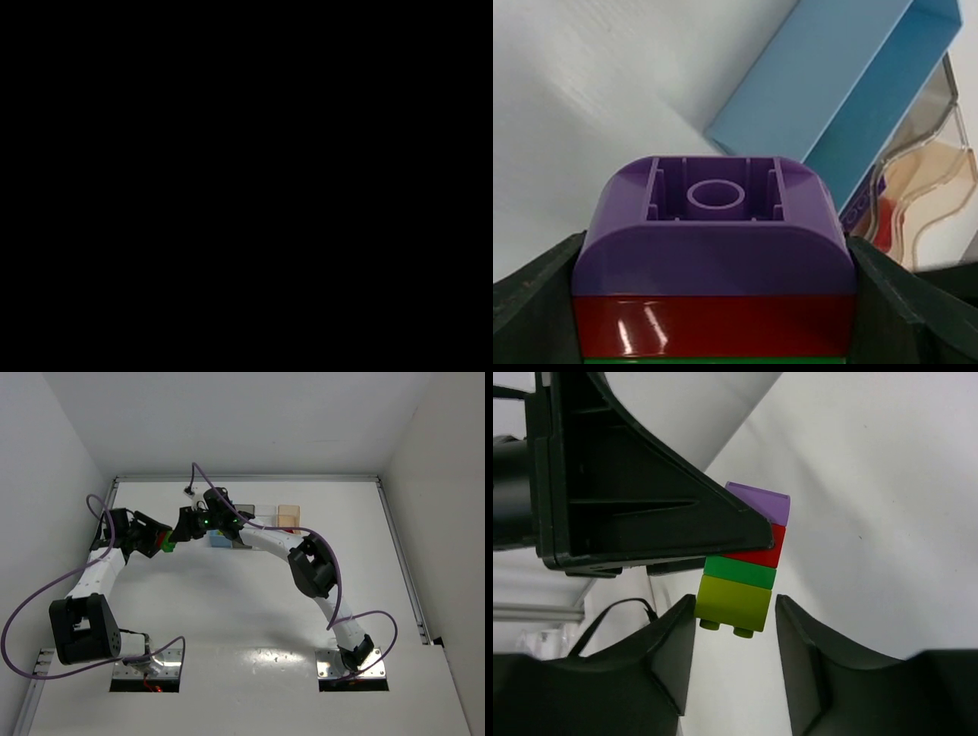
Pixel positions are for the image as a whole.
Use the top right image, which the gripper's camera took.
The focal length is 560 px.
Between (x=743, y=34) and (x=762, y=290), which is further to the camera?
(x=743, y=34)

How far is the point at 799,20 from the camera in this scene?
0.346 meters

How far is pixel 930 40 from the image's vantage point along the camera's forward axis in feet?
1.234

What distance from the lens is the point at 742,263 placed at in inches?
4.70

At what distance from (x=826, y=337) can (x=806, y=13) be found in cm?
26.1

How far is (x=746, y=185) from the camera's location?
144 millimetres

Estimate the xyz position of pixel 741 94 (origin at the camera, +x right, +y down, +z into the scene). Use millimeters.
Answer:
(4, -54, 343)

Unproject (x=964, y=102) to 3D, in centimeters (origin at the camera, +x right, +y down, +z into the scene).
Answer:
(26.5, -9.1, 63.8)

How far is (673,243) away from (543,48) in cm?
16.2

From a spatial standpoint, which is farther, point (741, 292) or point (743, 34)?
point (743, 34)

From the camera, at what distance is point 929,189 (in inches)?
20.57

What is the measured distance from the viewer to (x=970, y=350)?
0.070 m

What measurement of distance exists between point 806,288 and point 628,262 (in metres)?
0.039

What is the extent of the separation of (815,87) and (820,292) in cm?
21.2

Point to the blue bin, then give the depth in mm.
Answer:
(852,61), 313 mm

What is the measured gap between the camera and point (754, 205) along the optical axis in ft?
0.478

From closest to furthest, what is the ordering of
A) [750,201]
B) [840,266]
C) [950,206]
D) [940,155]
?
1. [840,266]
2. [750,201]
3. [940,155]
4. [950,206]

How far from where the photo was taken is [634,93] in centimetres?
29.0
